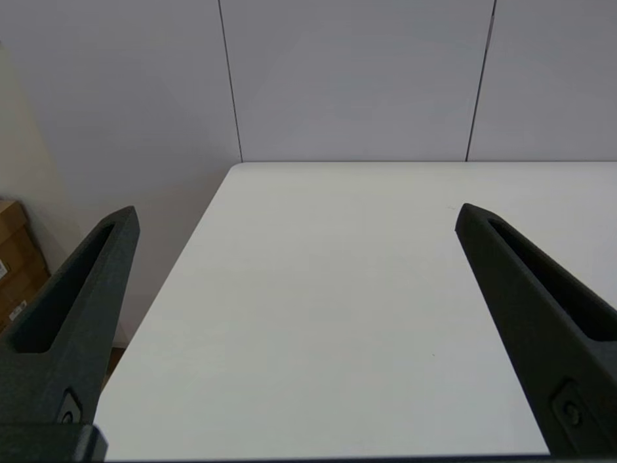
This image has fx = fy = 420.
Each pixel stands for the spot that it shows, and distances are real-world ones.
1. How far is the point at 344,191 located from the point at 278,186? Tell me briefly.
Roughly 11.1 cm.
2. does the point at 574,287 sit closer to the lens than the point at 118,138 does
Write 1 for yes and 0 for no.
1
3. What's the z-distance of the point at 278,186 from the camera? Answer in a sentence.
The depth is 70.6 cm.
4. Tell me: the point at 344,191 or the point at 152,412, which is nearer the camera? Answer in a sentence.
The point at 152,412 is nearer the lens.
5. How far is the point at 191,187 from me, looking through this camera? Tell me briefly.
85.2 cm from the camera.
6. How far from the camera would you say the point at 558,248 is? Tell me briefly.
Estimated at 54.4 cm.
